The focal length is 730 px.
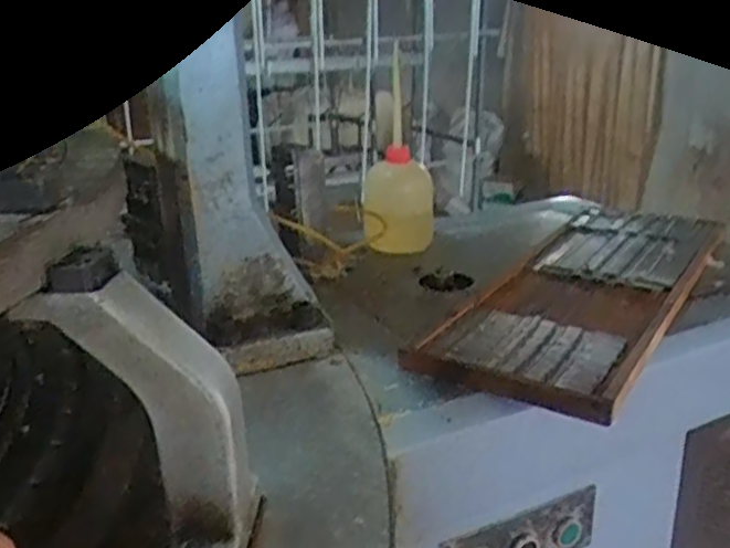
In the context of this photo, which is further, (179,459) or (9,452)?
(9,452)

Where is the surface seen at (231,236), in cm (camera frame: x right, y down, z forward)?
(-11.2, -3.1, 60.7)

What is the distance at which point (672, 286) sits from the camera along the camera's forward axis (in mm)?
709

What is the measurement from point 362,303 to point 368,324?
0.052 meters

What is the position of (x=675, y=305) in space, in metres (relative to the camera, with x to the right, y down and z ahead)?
(0.293, 0.030, 0.685)

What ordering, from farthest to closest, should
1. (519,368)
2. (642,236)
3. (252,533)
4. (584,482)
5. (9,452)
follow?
(642,236) → (584,482) → (519,368) → (9,452) → (252,533)

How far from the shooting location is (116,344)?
1.145ft

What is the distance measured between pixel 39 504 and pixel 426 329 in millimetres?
339

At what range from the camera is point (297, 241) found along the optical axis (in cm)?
79.3

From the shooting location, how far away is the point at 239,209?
60.3 centimetres

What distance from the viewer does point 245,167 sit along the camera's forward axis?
0.593m

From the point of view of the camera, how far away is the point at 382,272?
817mm

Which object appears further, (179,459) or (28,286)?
(179,459)

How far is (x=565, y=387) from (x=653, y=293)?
22.5 cm

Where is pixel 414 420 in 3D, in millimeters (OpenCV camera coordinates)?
(37, 108, 537)

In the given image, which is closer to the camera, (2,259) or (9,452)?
(2,259)

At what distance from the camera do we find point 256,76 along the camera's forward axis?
105.03 inches

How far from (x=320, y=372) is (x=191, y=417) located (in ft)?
0.791

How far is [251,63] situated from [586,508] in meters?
2.346

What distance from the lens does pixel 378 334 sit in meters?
0.657

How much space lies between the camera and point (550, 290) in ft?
2.410

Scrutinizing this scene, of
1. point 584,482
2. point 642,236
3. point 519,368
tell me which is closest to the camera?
point 519,368

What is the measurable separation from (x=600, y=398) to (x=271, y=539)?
0.254 m
